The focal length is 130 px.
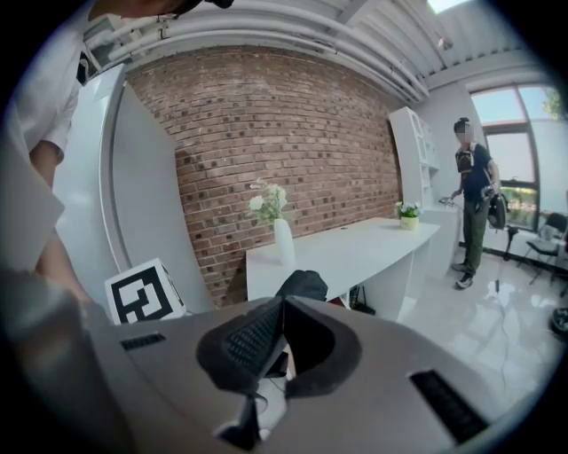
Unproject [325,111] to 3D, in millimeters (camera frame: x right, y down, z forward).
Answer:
(340, -987, 901)

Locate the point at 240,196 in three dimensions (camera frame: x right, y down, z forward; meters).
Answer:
(-0.276, -0.197, 0.809)

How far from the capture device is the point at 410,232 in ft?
2.112

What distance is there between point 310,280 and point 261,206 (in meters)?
0.342

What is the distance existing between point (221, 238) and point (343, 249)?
2.363ft

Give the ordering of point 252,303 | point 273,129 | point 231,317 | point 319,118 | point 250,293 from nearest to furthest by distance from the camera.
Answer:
point 231,317 → point 252,303 → point 250,293 → point 273,129 → point 319,118

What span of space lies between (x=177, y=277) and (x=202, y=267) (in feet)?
1.083

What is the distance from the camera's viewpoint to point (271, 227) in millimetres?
899

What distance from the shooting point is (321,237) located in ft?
2.940

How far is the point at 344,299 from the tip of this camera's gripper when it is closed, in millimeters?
494

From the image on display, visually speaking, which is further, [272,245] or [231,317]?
[272,245]

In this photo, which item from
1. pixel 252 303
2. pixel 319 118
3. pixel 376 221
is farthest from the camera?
pixel 376 221

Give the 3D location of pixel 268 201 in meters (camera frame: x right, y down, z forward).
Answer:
(-0.064, -0.102, 0.516)

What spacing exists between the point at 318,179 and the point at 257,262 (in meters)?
0.726

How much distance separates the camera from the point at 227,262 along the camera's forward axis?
83.7 centimetres

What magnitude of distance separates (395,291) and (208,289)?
1255 mm

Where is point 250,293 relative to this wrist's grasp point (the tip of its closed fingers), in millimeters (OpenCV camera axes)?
(-107, 165, 308)

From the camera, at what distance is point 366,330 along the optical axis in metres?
0.051

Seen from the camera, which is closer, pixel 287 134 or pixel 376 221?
pixel 287 134

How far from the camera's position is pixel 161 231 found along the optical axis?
425 millimetres

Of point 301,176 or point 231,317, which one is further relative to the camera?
point 301,176

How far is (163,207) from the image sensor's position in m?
0.468

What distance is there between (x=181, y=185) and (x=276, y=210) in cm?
64.1

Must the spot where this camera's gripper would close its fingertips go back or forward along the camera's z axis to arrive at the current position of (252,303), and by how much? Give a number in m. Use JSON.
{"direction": "back", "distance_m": 0.019}

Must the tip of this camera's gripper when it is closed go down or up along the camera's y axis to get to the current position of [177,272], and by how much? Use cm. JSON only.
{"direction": "down", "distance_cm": 14.2}

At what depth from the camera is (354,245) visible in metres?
0.664

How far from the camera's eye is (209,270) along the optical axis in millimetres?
804
